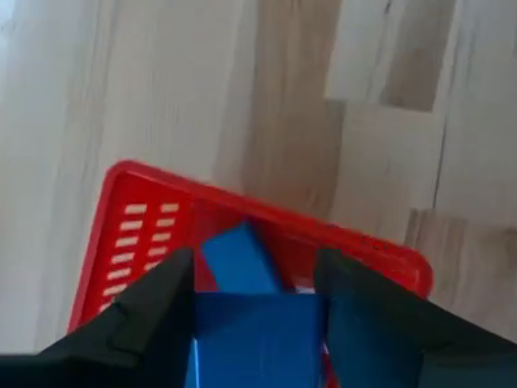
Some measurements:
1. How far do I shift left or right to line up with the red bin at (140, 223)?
Maybe 1.7 in left.
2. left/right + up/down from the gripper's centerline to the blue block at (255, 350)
Slide 0.1 in left and 0.3 in down.
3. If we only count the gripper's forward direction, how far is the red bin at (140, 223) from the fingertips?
Looks like 2.4 in.
